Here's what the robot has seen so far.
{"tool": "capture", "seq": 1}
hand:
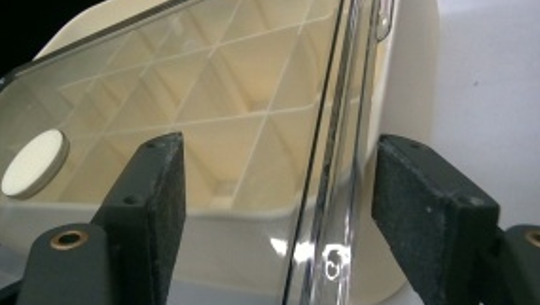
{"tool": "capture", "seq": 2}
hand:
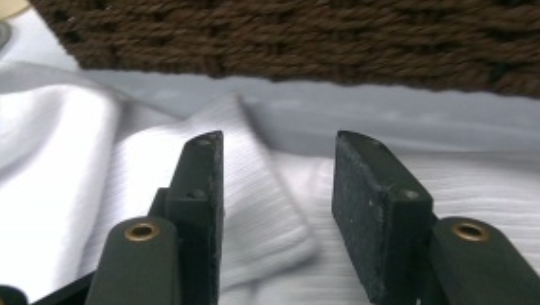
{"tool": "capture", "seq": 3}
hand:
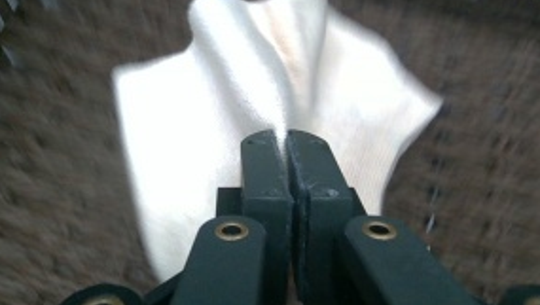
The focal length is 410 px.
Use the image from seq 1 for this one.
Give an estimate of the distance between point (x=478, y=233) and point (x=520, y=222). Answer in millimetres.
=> 97
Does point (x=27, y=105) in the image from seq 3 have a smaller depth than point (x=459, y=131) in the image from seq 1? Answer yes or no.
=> yes
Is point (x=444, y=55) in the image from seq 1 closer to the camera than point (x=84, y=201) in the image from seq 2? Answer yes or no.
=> no
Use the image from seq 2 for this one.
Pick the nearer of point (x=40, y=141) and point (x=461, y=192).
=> point (x=461, y=192)
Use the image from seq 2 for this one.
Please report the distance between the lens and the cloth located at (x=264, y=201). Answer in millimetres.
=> 103
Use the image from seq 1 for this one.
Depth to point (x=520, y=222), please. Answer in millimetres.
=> 151
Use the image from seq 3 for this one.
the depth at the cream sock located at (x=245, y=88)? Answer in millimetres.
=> 128
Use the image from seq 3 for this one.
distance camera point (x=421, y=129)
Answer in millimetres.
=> 158
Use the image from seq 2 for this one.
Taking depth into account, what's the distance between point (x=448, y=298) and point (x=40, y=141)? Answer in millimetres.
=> 134
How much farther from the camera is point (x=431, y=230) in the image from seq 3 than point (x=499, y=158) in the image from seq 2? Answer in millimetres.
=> 25
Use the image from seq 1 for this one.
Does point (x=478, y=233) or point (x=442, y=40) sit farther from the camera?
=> point (x=442, y=40)
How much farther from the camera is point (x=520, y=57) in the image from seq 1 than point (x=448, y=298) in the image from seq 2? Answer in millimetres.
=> 133
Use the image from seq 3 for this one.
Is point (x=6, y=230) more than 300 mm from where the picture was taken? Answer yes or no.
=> no
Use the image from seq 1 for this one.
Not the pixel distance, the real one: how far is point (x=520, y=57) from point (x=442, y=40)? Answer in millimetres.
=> 43
